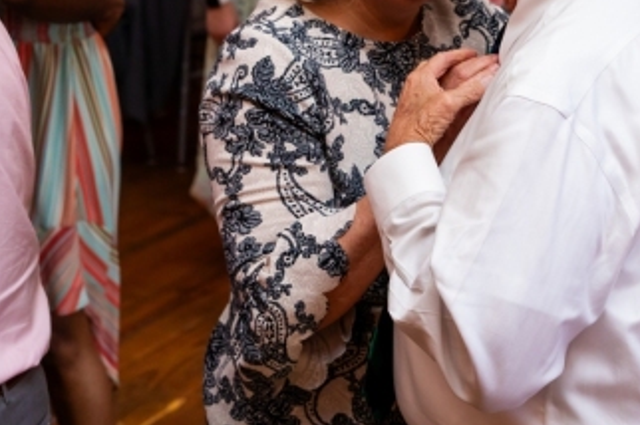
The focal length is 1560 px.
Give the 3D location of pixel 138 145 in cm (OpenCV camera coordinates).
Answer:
(-67, -25, 578)

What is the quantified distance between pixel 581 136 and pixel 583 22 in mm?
128

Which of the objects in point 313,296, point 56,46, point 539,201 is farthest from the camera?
point 56,46

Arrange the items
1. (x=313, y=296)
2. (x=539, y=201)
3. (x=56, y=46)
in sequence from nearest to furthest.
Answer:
(x=539, y=201) < (x=313, y=296) < (x=56, y=46)

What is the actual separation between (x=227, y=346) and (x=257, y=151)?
29 centimetres

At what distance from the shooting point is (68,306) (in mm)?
2656

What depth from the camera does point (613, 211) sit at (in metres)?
1.49

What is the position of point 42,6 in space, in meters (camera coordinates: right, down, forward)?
(-0.46, -0.35, 2.62)

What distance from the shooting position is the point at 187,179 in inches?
216

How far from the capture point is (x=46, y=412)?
1985 millimetres

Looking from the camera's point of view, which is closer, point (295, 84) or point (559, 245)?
point (559, 245)

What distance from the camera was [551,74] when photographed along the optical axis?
148cm

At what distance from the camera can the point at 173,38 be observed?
5638 mm

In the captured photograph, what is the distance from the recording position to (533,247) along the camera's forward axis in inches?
56.3

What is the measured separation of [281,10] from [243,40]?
0.26ft

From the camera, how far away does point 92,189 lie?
9.14ft

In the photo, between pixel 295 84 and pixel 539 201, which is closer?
pixel 539 201

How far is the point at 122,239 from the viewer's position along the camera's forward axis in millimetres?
4945

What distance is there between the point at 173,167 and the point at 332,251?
3.93 metres

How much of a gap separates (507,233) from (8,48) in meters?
0.77

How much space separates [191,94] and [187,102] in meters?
0.36

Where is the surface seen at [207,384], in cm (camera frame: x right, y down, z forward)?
(-14, 21, 196)
